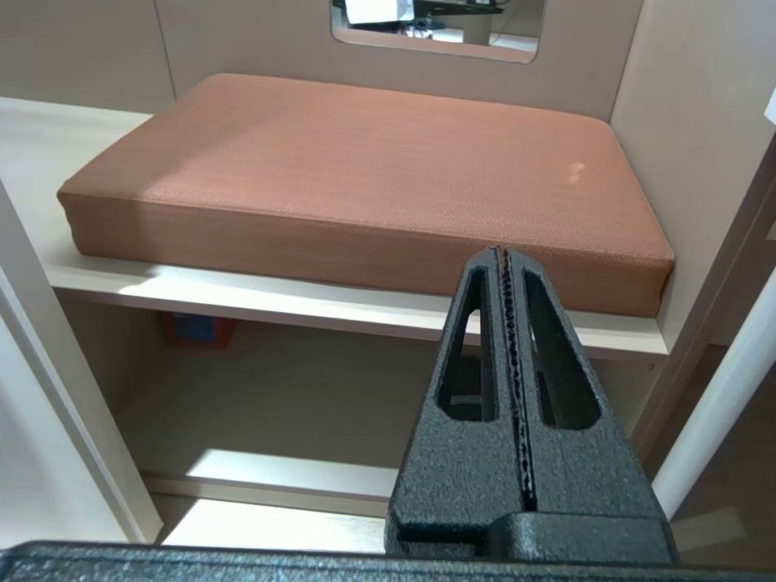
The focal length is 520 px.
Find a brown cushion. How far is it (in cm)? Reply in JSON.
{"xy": [367, 162], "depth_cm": 63.6}
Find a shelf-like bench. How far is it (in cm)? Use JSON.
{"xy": [319, 304], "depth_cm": 56.6}
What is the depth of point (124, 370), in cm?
79.5
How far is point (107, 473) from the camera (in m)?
0.60
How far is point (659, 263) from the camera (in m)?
0.56
